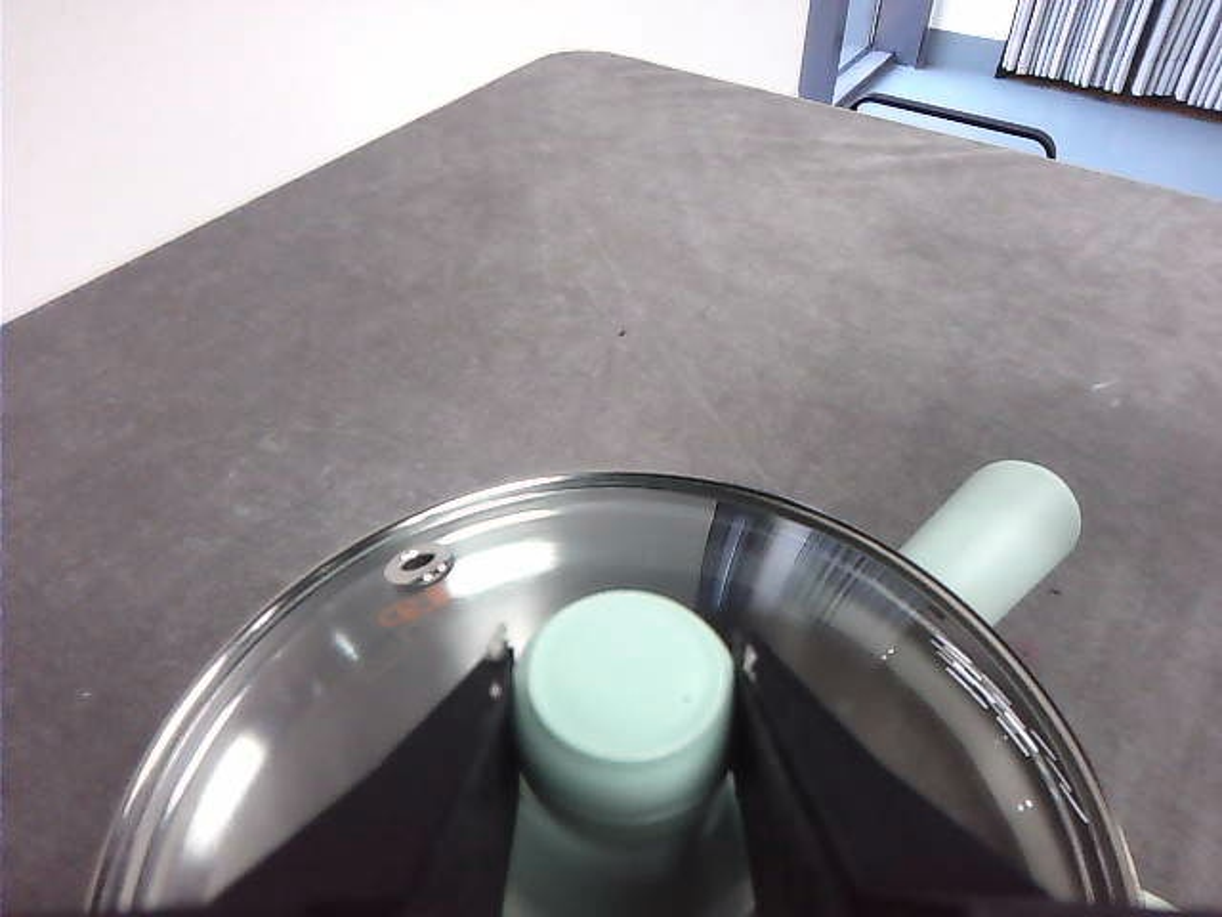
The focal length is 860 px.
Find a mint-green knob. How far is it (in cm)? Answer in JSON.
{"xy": [625, 679], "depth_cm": 11.2}
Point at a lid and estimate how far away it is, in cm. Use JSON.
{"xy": [325, 682], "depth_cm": 16.5}
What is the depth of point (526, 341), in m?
0.486
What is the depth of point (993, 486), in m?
0.238
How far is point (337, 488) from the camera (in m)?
0.398
